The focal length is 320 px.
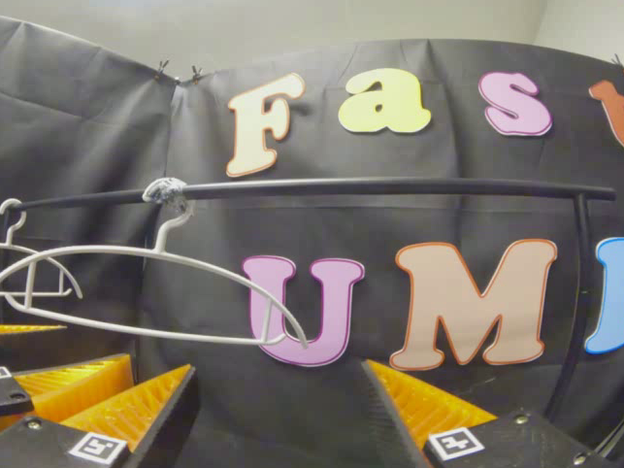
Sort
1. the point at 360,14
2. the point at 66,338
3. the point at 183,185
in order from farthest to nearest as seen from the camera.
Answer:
the point at 360,14 → the point at 66,338 → the point at 183,185

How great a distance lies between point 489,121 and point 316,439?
986 millimetres

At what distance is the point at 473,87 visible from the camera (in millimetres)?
641

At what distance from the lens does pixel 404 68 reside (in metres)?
0.714

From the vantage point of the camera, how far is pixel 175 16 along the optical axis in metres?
0.836

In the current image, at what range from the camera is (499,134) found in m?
0.607

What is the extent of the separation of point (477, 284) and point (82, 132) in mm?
1059

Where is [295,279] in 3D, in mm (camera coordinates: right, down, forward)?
(-38, 123, 732)

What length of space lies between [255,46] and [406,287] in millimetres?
1044

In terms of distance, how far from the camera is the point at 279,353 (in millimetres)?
702

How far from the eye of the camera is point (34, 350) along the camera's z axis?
1.595 feet

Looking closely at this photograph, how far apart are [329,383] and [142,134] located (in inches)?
38.01

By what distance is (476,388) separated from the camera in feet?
1.782

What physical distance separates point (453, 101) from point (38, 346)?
127.6cm

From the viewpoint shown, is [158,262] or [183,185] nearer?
[183,185]

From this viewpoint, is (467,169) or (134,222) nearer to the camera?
(467,169)

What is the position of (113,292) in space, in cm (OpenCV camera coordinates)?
(-56.9, 19.3, 74.2)

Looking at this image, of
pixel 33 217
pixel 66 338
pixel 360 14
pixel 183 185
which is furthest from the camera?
pixel 360 14

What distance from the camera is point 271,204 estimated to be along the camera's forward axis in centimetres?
78.6

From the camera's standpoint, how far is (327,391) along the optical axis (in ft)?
2.117

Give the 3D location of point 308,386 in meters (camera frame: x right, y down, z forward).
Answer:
(0.000, 0.417, 0.662)

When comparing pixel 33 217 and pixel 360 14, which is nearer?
pixel 33 217

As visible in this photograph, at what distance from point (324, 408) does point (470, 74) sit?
1.039 meters
